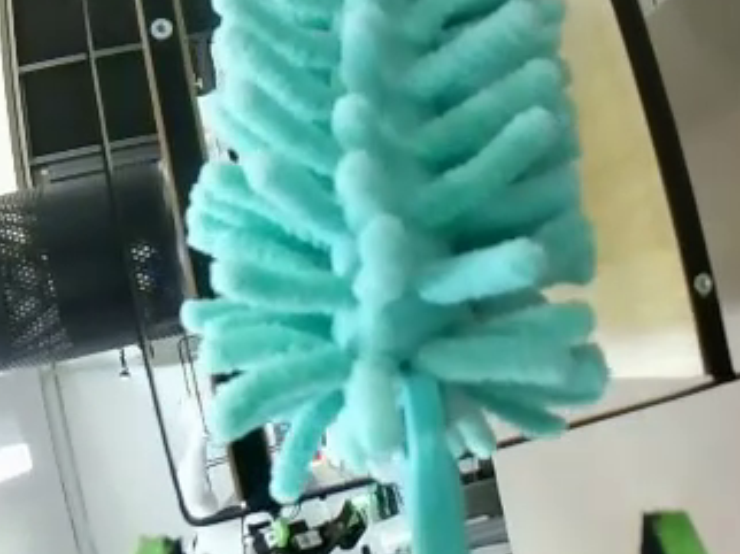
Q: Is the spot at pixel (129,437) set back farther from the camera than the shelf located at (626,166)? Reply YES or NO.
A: YES.
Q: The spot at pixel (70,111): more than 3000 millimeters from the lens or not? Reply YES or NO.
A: YES.
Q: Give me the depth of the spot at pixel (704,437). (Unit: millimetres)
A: It's about 581 millimeters away.
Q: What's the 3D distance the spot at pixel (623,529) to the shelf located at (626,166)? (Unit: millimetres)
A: It comes to 523 millimeters.
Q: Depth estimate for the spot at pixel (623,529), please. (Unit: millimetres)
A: It's about 742 millimeters away.
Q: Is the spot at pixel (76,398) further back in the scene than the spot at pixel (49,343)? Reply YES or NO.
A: YES.
